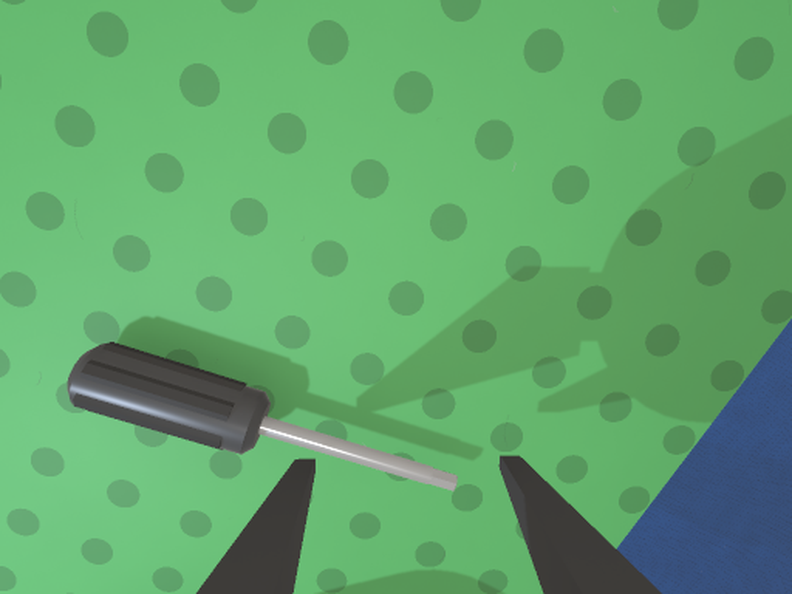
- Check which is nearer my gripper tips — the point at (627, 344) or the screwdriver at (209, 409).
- the screwdriver at (209, 409)
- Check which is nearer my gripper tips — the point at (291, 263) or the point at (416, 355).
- the point at (416, 355)
